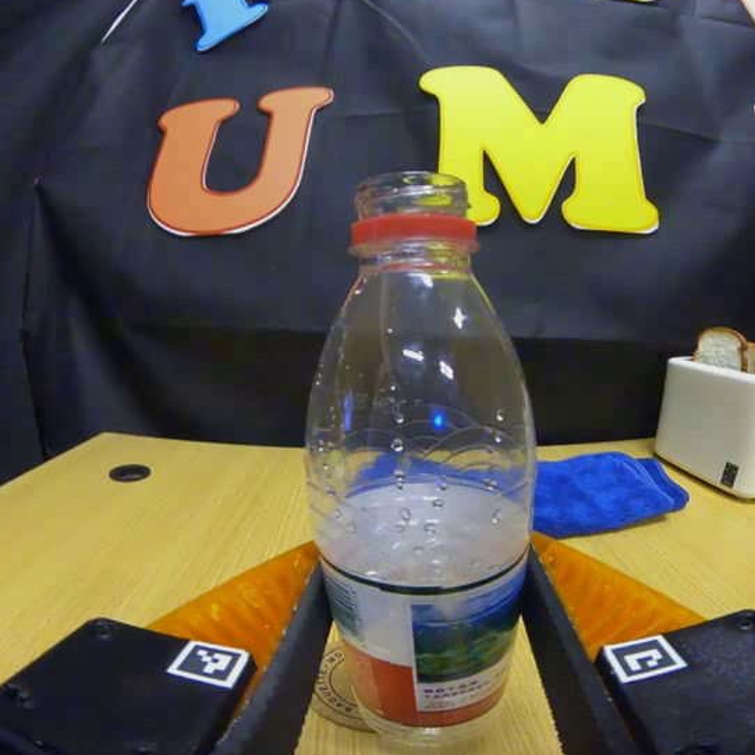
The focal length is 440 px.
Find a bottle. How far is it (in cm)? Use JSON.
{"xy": [418, 422], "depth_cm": 9.4}
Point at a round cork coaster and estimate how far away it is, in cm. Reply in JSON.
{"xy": [332, 683], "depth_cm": 14.3}
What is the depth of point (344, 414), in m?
0.10
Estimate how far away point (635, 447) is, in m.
0.55
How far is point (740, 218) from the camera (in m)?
0.52
